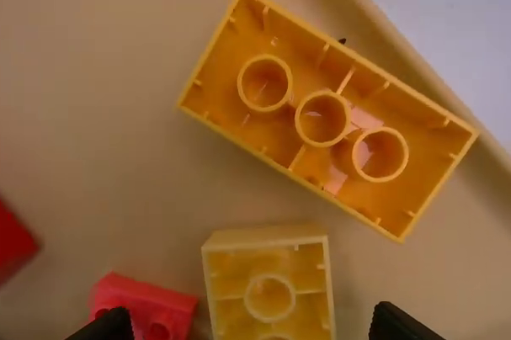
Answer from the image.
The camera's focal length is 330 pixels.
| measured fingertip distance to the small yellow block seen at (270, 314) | 1.5 cm |
